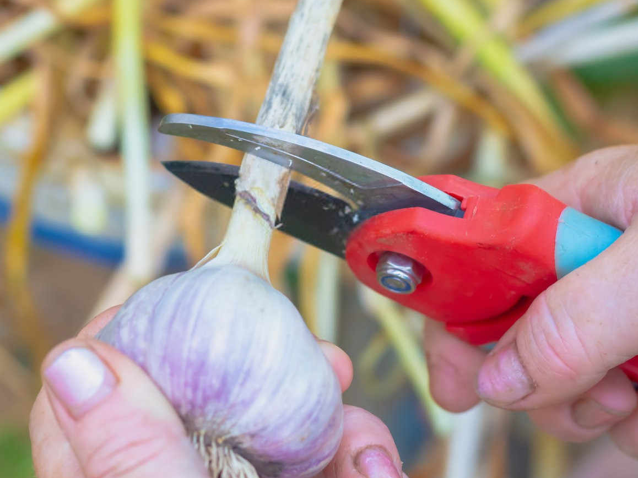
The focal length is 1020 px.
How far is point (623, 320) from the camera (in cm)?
18.5
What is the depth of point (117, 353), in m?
0.172
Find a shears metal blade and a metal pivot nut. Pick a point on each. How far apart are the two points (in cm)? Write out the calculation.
Shears metal blade: pixel (315, 164), depth ≈ 19.5 cm
Metal pivot nut: pixel (399, 273), depth ≈ 20.0 cm
Offset in the image plane ≈ 2.7 cm
Depth offset = 20.0 - 19.5 = 0.5 cm
Straight-line distance = √(offset in the image plane² + depth offset²) = √(2.7² + 0.5²) = 2.7 cm
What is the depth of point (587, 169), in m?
0.222
